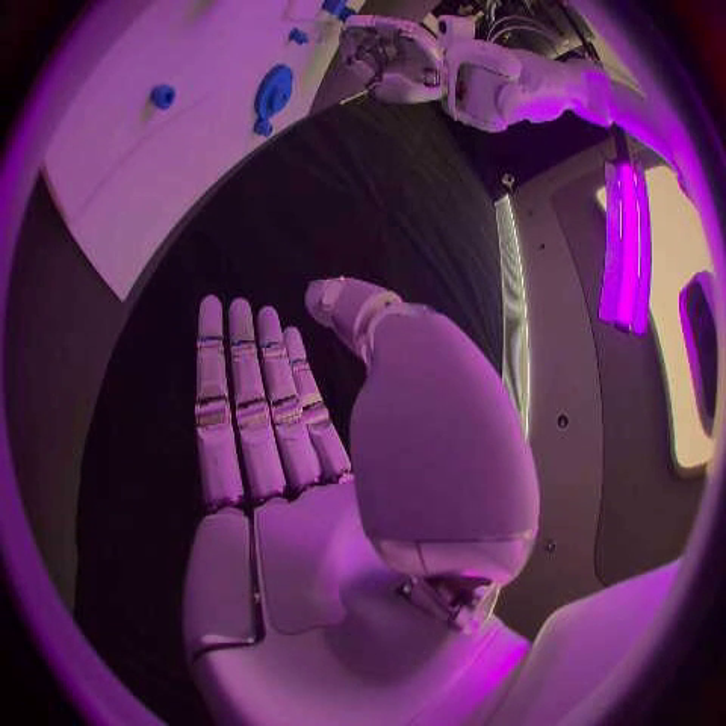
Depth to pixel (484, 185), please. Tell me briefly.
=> From the lens, pixel (484, 185) is about 181.7 cm away.
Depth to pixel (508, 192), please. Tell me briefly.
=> From the lens, pixel (508, 192) is about 172.7 cm away.
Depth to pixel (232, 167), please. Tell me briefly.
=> From the lens, pixel (232, 167) is about 19.5 cm away.
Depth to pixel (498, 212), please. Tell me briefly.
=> From the lens, pixel (498, 212) is about 179.8 cm away.
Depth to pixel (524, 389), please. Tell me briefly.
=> From the lens, pixel (524, 389) is about 116.0 cm away.
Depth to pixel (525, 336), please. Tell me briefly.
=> From the lens, pixel (525, 336) is about 126.6 cm away.
